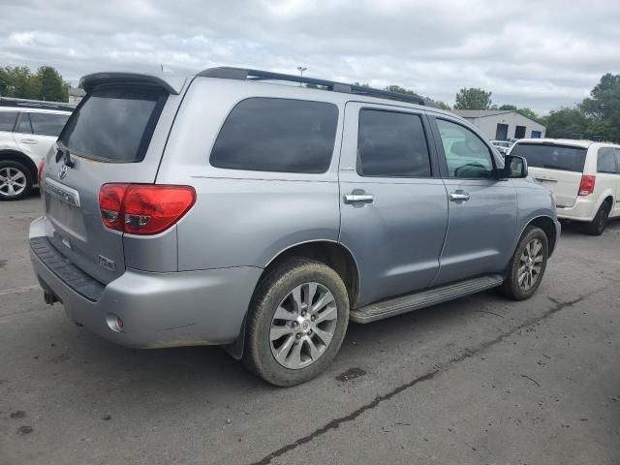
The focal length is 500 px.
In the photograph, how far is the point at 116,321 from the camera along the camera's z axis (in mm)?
2566

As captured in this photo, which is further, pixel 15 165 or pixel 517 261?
pixel 15 165

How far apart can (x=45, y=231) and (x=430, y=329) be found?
3.08 meters

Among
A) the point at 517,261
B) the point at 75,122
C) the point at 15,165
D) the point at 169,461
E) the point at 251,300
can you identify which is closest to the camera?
the point at 169,461

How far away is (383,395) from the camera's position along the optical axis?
3.13 meters

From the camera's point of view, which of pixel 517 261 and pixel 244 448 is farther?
pixel 517 261

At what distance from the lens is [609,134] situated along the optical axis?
62.8 meters

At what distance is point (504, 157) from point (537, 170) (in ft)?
15.9

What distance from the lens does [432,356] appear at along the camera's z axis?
12.2 feet

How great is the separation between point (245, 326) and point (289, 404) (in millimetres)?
552

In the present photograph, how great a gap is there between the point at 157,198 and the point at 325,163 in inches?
44.7

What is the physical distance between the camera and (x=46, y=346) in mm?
3512

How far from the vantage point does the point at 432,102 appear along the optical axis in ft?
14.0

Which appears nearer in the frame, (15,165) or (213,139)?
(213,139)

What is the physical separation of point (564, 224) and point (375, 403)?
28.4 ft

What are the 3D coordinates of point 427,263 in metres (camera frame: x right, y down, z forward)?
(0.90, 0.24, 3.84)

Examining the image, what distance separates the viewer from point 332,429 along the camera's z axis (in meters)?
2.76

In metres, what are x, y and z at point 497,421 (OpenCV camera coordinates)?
(1.10, 1.11, 2.93)

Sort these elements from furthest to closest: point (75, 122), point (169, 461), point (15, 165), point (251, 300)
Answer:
1. point (15, 165)
2. point (75, 122)
3. point (251, 300)
4. point (169, 461)

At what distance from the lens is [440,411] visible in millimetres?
2998

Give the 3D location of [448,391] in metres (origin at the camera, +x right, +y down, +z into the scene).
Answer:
(0.89, 1.03, 3.23)

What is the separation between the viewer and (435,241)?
3.84 metres

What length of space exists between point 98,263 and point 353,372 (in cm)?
179
